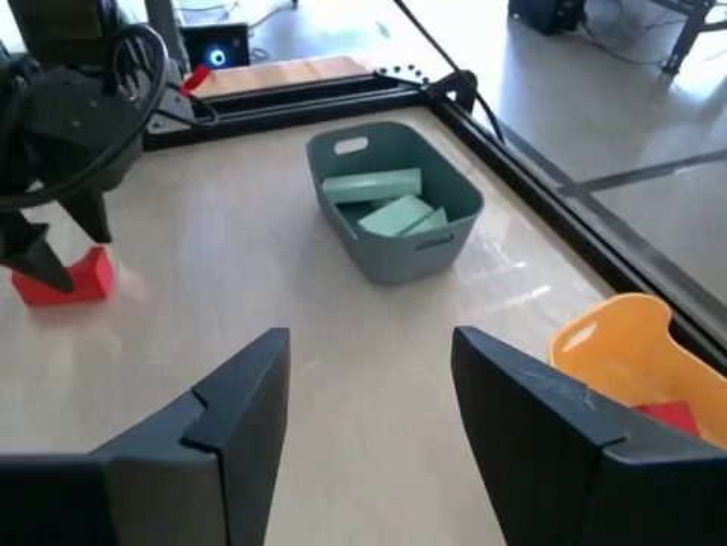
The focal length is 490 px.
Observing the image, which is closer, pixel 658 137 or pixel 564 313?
pixel 564 313

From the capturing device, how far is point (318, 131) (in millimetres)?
552

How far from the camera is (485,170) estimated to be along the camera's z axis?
512 mm

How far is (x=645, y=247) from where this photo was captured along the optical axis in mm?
1716

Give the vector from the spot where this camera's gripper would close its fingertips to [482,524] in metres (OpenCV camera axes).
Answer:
(0.060, 0.119, 0.162)

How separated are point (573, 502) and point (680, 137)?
2660 millimetres

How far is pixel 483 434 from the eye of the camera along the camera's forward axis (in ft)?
0.30

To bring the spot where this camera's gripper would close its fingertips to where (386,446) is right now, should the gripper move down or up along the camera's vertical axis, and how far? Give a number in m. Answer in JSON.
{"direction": "down", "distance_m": 0.086}

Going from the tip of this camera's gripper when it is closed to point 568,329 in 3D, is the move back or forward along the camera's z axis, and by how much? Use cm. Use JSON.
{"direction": "forward", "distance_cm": 18.0}

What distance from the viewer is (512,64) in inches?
107.72

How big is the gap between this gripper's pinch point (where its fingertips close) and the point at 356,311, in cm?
25.8

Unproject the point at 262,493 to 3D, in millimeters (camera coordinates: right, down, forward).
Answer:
(-17, 36, 79)

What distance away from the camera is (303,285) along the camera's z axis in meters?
0.38

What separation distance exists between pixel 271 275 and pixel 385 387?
132 millimetres

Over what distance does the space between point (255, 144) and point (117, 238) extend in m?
0.18

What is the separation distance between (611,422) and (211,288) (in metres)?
0.34

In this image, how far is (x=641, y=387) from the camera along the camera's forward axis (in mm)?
325

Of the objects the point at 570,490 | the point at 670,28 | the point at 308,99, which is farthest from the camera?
the point at 670,28

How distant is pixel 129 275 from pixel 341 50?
2.64 m

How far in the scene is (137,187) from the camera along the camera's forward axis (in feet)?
1.53

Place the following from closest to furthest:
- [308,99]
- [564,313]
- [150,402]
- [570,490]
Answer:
[570,490] → [150,402] → [564,313] → [308,99]

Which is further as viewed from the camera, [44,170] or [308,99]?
[308,99]

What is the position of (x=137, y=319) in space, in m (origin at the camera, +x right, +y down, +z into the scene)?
(-0.167, 0.034, 0.352)

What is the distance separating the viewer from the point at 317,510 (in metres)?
0.27

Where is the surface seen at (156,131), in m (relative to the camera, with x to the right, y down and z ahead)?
(-0.217, -0.149, 0.503)

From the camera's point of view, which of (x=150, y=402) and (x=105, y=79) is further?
(x=150, y=402)

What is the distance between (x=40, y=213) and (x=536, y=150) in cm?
202.5
